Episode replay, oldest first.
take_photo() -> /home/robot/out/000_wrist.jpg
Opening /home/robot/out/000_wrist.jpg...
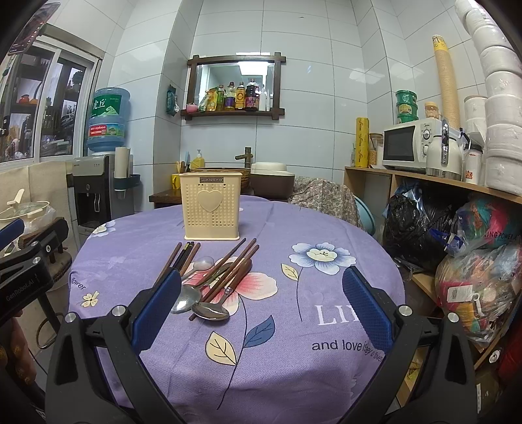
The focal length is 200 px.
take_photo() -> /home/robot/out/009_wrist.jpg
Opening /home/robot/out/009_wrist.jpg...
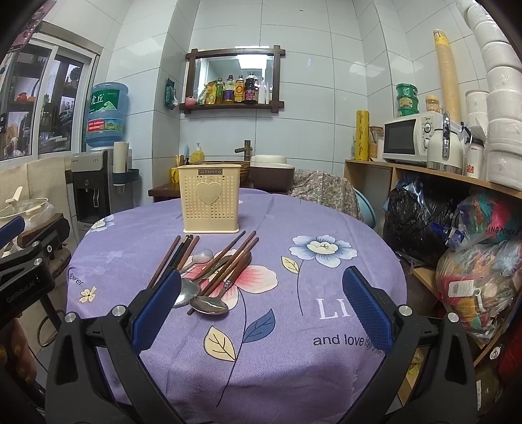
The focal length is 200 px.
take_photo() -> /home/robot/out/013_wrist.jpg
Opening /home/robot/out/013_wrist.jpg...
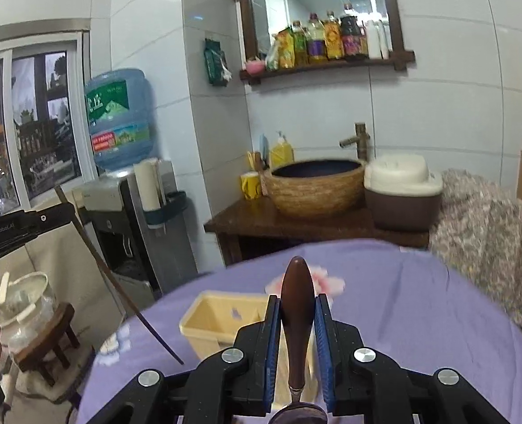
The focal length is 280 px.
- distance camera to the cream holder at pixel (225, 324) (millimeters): 339
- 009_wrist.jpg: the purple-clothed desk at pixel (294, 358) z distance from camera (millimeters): 155
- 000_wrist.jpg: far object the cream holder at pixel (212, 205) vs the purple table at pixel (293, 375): cream holder
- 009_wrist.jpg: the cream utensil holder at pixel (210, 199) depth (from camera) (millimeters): 437
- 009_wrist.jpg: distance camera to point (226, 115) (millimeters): 1356
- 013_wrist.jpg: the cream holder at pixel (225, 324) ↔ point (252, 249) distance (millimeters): 763
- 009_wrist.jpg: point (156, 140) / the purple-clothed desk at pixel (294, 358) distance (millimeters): 1280
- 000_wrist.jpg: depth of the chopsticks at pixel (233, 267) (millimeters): 347
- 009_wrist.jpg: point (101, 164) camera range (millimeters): 769
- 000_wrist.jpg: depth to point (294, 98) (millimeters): 1332
